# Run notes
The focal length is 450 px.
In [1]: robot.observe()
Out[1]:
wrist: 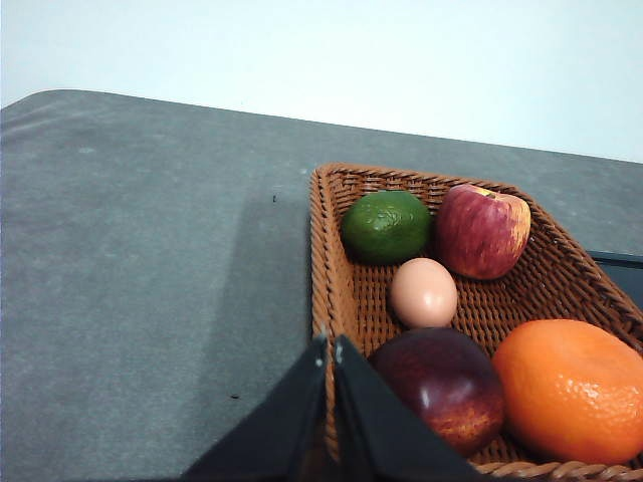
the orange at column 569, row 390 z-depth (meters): 0.21
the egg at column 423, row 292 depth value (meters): 0.29
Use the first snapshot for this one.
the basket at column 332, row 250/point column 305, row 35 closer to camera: basket at column 332, row 250
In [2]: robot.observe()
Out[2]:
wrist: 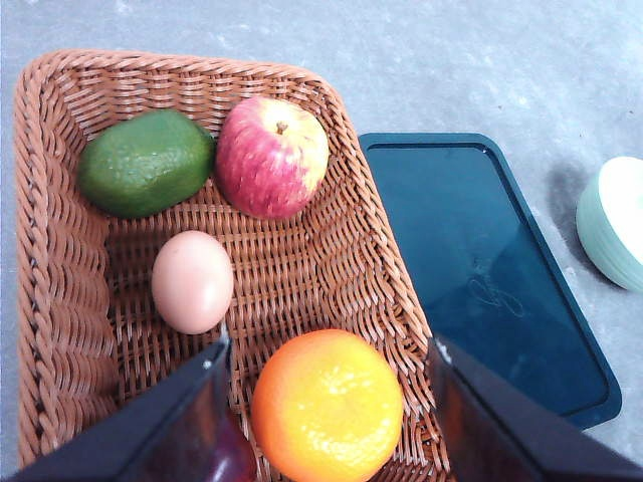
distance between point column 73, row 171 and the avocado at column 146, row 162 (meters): 0.05
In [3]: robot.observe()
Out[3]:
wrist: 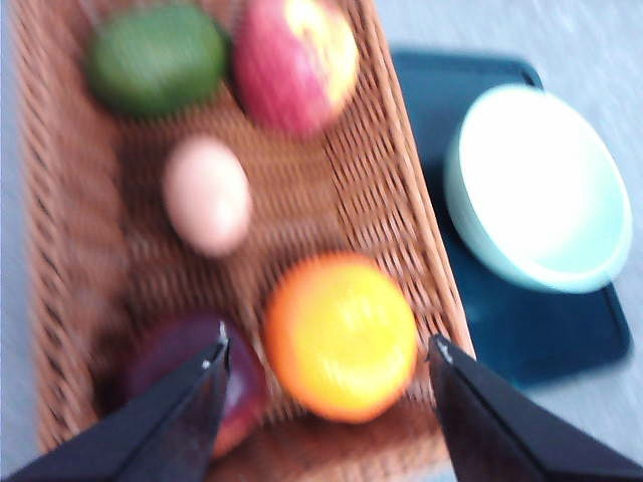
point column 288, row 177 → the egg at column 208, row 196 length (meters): 0.08
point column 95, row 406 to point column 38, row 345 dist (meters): 0.03
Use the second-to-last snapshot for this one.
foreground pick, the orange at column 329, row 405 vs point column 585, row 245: orange at column 329, row 405
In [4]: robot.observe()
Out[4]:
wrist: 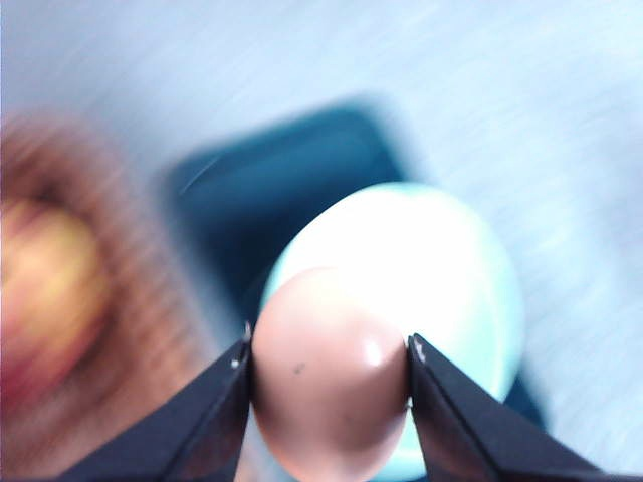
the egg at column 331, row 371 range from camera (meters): 0.11
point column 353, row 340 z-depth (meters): 0.11
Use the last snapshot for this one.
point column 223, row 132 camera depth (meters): 0.30
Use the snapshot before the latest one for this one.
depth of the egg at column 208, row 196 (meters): 0.23
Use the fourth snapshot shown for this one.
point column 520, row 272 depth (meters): 0.35
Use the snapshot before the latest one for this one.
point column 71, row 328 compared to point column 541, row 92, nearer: point column 71, row 328
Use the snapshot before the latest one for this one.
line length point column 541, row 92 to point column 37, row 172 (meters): 0.40
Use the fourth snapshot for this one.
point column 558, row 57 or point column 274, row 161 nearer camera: point column 274, row 161
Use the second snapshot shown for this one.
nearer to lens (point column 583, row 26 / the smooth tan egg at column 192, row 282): smooth tan egg at column 192, row 282
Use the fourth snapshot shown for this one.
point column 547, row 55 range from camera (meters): 0.44
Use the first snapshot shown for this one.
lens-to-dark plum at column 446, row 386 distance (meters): 0.20
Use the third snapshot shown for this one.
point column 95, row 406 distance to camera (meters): 0.19
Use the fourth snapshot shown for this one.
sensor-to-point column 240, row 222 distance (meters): 0.29
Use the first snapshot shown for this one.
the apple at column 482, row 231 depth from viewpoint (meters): 0.34
